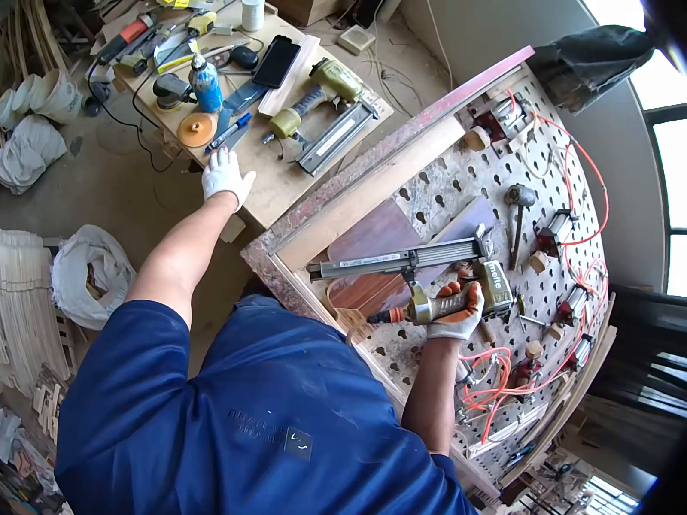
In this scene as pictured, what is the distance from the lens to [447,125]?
0.692 m

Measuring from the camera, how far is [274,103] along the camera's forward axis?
544 millimetres

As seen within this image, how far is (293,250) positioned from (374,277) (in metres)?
0.241

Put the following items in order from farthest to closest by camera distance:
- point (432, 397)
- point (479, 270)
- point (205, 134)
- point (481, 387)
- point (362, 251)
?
point (481, 387)
point (362, 251)
point (205, 134)
point (479, 270)
point (432, 397)

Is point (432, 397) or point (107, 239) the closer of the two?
point (432, 397)

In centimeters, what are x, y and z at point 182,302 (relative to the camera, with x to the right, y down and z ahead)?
(-19.2, 5.5, 27.2)

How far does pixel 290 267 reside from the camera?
65.9 centimetres

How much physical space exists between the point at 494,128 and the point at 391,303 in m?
0.675

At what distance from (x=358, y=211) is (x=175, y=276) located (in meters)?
0.483

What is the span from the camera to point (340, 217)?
65.9 centimetres

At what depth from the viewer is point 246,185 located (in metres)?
0.530

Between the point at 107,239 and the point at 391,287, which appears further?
the point at 107,239

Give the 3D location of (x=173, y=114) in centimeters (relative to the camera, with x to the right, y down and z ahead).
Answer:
(-42.1, -36.4, 49.7)

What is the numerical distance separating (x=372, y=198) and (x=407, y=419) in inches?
20.32

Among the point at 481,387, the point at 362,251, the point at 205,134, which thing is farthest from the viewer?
the point at 481,387

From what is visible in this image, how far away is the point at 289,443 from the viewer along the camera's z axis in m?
0.153

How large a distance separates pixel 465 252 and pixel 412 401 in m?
0.297

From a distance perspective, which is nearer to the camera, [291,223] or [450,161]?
[291,223]

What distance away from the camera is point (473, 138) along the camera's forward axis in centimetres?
74.2

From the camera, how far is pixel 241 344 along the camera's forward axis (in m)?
0.345

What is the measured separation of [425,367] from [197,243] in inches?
16.28

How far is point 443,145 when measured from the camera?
0.695 m

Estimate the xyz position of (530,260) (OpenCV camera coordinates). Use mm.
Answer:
(740, 17, 854)
